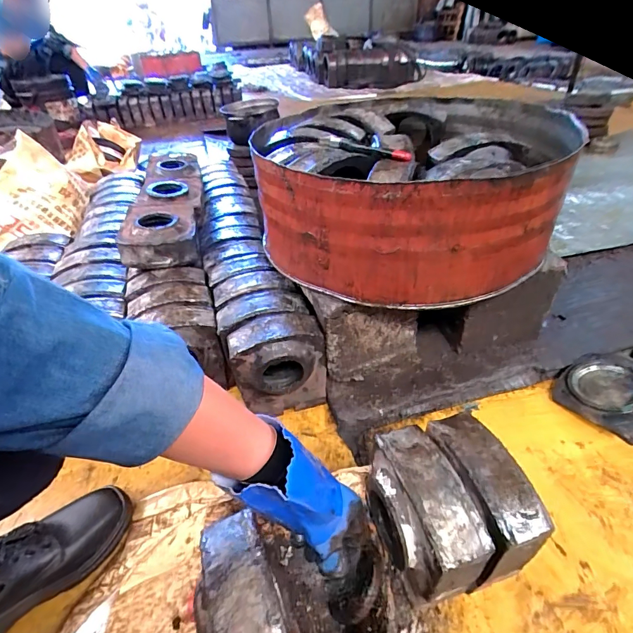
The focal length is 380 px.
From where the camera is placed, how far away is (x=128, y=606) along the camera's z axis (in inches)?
18.16

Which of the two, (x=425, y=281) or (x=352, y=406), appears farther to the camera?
(x=352, y=406)

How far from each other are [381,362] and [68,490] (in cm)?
56.7

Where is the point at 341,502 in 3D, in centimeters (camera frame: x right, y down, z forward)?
(2.5, 18.6, 38.2)

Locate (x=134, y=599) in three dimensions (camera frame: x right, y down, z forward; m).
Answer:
(-0.222, 0.346, 0.465)

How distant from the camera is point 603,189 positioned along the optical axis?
1.46 meters

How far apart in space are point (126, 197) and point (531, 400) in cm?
124.0

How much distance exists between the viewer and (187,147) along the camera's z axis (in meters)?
2.52

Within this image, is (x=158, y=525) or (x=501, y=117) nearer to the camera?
(x=158, y=525)

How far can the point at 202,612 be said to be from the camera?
0.34 metres

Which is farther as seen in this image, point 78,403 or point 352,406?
point 352,406

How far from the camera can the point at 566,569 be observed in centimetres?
49.6

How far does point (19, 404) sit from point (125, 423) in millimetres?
57

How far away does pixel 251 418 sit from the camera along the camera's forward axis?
333 millimetres

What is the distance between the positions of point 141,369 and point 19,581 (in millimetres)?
420

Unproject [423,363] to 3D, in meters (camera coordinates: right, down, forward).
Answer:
(0.208, 0.091, 0.741)

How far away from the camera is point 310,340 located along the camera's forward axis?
612 millimetres

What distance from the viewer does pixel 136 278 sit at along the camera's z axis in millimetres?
799

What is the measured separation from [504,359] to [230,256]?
23.35 inches

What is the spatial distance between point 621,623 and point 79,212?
1530 millimetres

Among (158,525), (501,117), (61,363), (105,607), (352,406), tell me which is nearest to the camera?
(61,363)

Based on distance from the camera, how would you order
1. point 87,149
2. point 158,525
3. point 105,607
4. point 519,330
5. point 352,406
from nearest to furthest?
point 105,607
point 158,525
point 352,406
point 519,330
point 87,149

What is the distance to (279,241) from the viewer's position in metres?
0.66
